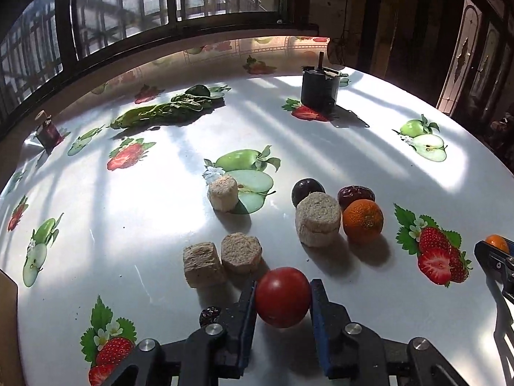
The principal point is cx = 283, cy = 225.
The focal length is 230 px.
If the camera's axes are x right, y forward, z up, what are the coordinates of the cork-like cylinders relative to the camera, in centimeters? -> [-2.6, 14.0, -1.7]
